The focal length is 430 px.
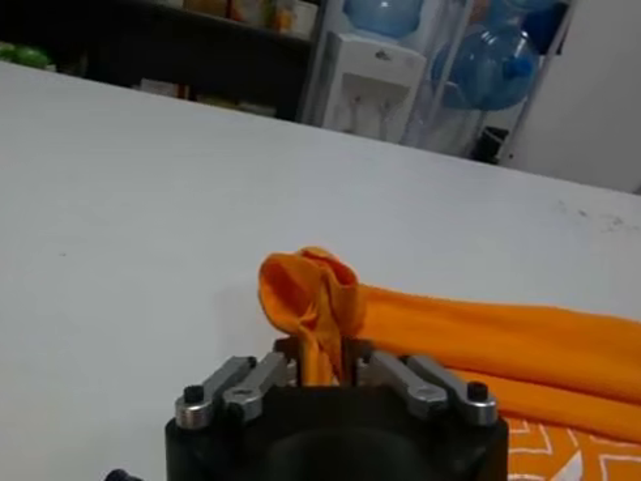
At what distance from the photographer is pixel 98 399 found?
0.570 feet

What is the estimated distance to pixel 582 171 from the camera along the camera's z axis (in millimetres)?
2162

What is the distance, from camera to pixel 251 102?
1759mm

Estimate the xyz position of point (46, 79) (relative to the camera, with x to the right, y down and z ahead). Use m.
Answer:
(-0.358, -0.210, 0.541)

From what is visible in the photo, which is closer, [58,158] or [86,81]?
[58,158]

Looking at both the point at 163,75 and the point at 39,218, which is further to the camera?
the point at 163,75

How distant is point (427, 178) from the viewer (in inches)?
21.85

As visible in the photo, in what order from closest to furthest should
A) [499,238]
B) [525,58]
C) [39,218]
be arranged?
[39,218] < [499,238] < [525,58]

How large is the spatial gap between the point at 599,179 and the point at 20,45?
265.0 centimetres

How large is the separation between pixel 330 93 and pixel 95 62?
3.110 ft

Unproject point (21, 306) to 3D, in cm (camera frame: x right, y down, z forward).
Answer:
(-14.9, 3.3, 20.6)

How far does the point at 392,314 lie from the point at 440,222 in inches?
7.27

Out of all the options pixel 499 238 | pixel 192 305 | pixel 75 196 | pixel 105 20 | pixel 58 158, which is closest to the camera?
pixel 192 305

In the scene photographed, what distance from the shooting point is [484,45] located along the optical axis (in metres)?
1.489

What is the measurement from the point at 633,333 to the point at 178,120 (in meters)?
0.495

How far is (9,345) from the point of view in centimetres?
18.4

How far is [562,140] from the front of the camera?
207.3cm

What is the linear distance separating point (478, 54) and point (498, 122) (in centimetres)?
58.3

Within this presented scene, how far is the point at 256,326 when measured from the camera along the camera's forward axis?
0.776ft

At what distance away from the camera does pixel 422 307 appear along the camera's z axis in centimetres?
27.9

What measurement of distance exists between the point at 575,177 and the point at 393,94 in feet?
4.044

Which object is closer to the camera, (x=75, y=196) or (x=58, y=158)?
(x=75, y=196)

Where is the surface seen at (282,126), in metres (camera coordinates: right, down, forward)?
(-0.054, -0.161, 0.607)
